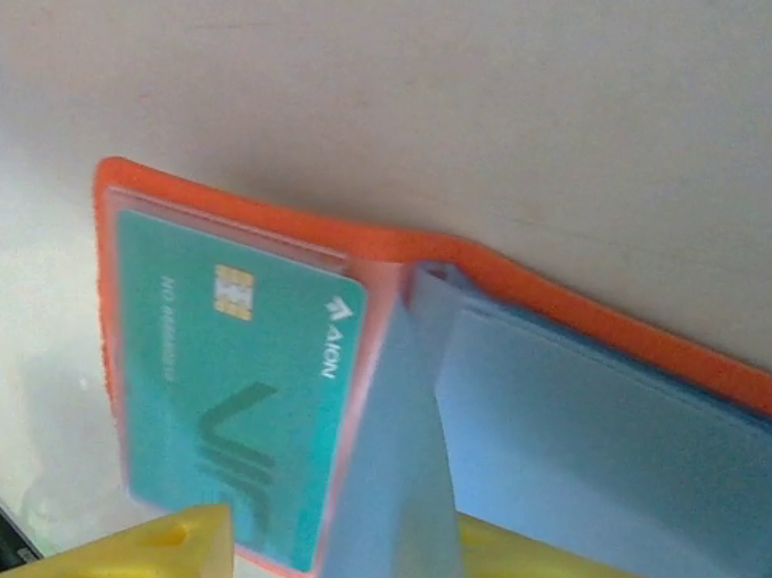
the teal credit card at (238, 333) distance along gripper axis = 42 mm.
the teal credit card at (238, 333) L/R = Left.
